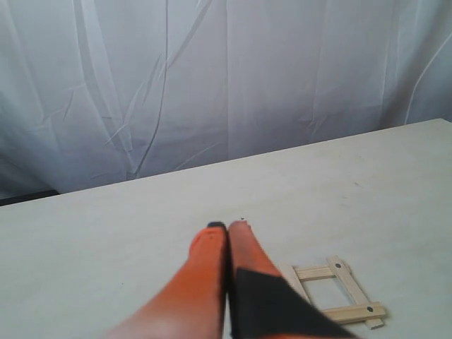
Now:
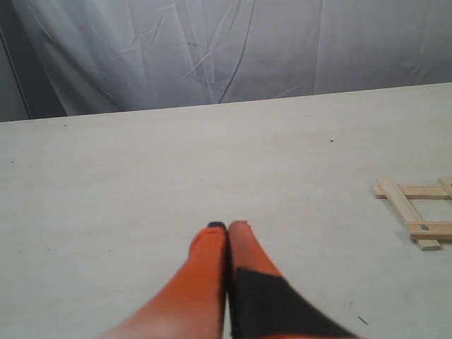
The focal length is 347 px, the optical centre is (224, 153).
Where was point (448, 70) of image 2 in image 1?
[339, 121]
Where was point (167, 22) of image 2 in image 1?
[79, 100]
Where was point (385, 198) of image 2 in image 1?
hidden
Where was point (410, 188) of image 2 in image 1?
[304, 270]
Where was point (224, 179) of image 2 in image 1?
[145, 279]
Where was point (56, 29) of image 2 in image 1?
out of view
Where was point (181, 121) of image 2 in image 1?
[101, 207]
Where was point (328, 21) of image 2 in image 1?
[234, 90]
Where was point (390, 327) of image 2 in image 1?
out of view
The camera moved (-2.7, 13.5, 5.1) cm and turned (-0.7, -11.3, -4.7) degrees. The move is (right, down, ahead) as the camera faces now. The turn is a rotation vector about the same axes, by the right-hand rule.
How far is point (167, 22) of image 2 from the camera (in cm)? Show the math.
Match in image 1: (79, 100)
Lens distortion: small
Without the rotation = (79, 100) rotated by (0.7, 11.3, 4.7) degrees = (159, 90)
Parallax in y = 90 − 22 = 68 px
Pixels from centre = 90 − 153 = -63 px
Depth = (focal length × move down − pixels from centre × move ahead) / parallax = (347 × 13.5 − (-63) × 5.1) / 68 = (4684.5 − (-321.3)) / 68 = 5005.8 / 68 = 73.6 cm
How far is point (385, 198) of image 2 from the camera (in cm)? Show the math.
Match in image 1: hidden, so can't triangulate
Depth ≈ 42.2 cm
